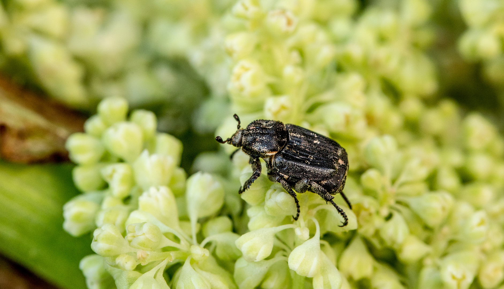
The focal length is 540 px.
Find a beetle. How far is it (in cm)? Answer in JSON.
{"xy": [294, 159], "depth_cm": 4.5}
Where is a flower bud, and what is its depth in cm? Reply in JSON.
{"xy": [307, 255], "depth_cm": 3.6}
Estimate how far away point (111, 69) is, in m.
0.059
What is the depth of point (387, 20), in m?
0.052
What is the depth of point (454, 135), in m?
0.059
